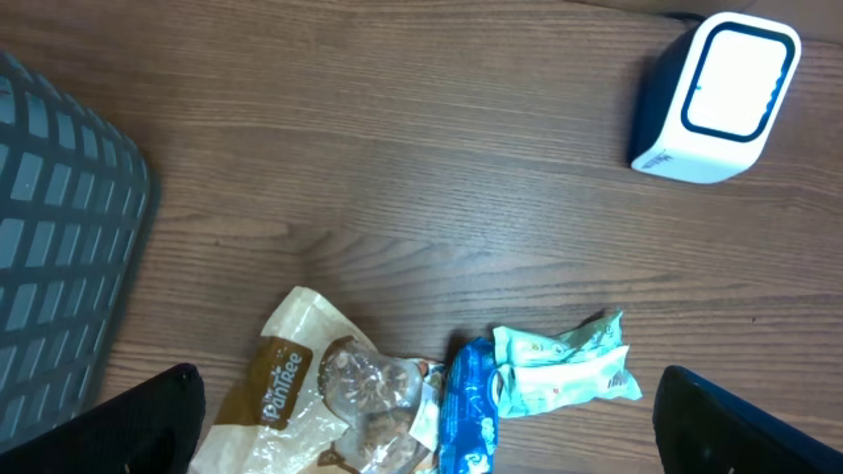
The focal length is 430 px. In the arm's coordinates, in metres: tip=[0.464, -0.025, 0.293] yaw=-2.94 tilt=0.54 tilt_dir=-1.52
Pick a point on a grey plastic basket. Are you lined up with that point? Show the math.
Grey plastic basket: at (77, 179)
Going straight down, the gripper lands at: (394, 300)
Offset right in the picture ≈ -0.205 m
Offset up in the picture ≈ 0.083 m
Picture right, in the arm's axes = (cos(yaw), sin(yaw)) = (cos(-2.94), sin(-2.94)) = (-0.980, -0.200)
Picture up, in the arm's axes = (-sin(yaw), cos(yaw)) = (0.200, -0.980)
Move = offset right * picture right + offset up * picture up = -0.205 * (-0.980, -0.200) + 0.083 * (0.200, -0.980) = (0.217, -0.040) m
Target = tip + move = (0.464, -0.025) + (0.217, -0.040) = (0.681, -0.065) m
Length of the move = sqrt(0.217^2 + (-0.040)^2) = 0.221 m
Lined up (within 0.02 m)? 0.221 >= 0.02, so no
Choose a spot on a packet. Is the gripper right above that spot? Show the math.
Packet: at (329, 412)
Going straight down, the gripper lands at: (394, 300)
Offset right in the picture ≈ -0.053 m
Offset up in the picture ≈ -0.089 m
Picture right, in the arm's axes = (cos(yaw), sin(yaw)) = (cos(-2.94), sin(-2.94)) = (-0.980, -0.200)
Picture up, in the arm's axes = (-sin(yaw), cos(yaw)) = (0.200, -0.980)
Move = offset right * picture right + offset up * picture up = -0.053 * (-0.980, -0.200) + (-0.089) * (0.200, -0.980) = (0.034, 0.098) m
Target = tip + move = (0.464, -0.025) + (0.034, 0.098) = (0.498, 0.073) m
Length of the move = sqrt(0.034^2 + 0.098^2) = 0.104 m
Lined up (within 0.02 m)? 0.104 >= 0.02, so no
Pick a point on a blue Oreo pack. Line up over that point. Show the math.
Blue Oreo pack: at (469, 407)
Going straight down, the gripper lands at: (394, 300)
Offset right in the picture ≈ 0.061 m
Offset up in the picture ≈ -0.085 m
Picture right, in the arm's axes = (cos(yaw), sin(yaw)) = (cos(-2.94), sin(-2.94)) = (-0.980, -0.200)
Picture up, in the arm's axes = (-sin(yaw), cos(yaw)) = (0.200, -0.980)
Move = offset right * picture right + offset up * picture up = 0.061 * (-0.980, -0.200) + (-0.085) * (0.200, -0.980) = (-0.077, 0.071) m
Target = tip + move = (0.464, -0.025) + (-0.077, 0.071) = (0.387, 0.046) m
Length of the move = sqrt((-0.077)^2 + 0.071^2) = 0.105 m
Lined up to begin with (within 0.02 m)? 0.105 >= 0.02, so no
